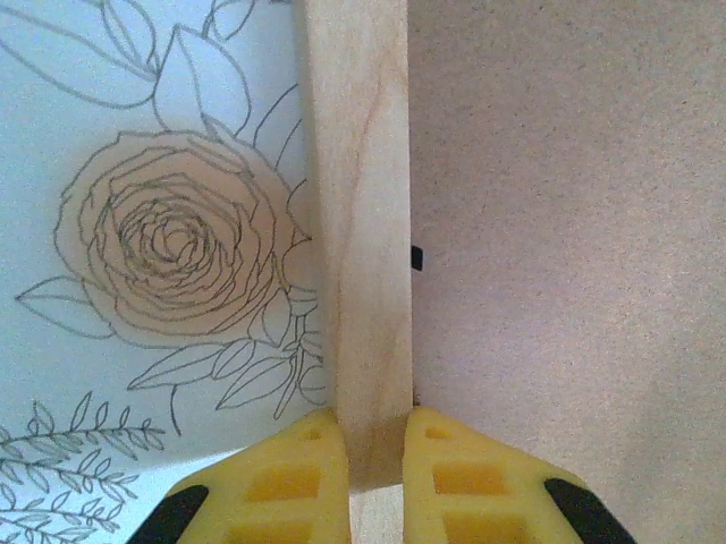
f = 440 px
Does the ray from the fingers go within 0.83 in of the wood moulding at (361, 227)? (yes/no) no
